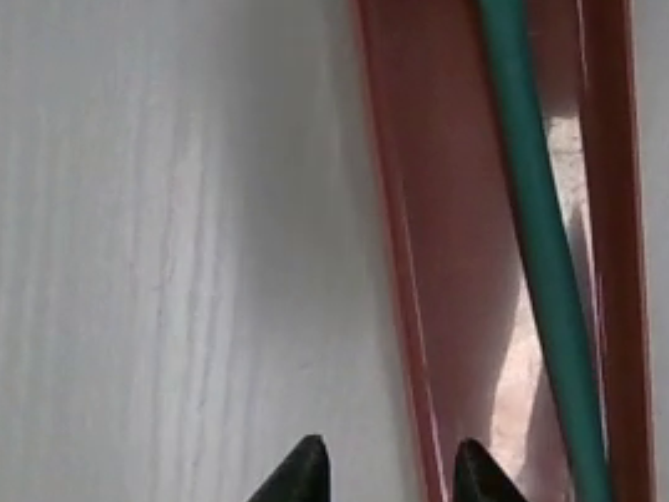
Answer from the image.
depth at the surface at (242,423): 205 millimeters
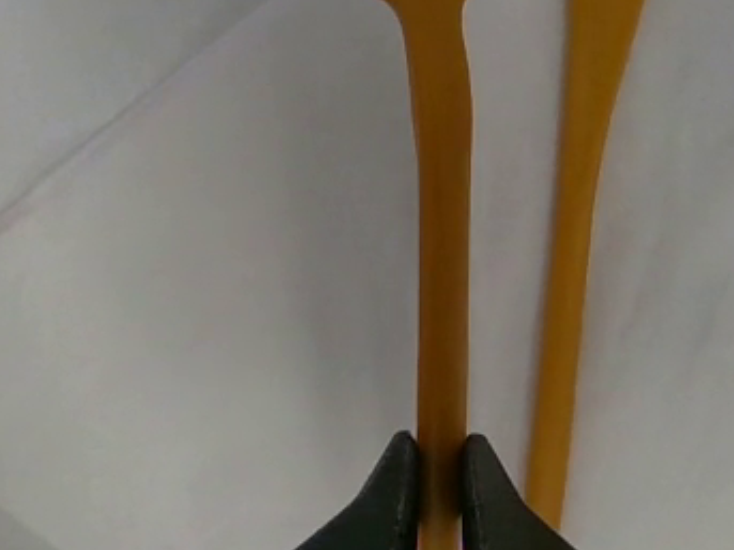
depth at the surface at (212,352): 180 millimeters
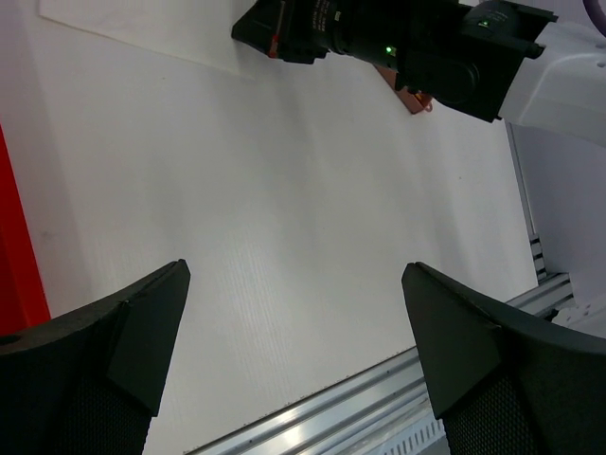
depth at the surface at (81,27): 337 millimeters
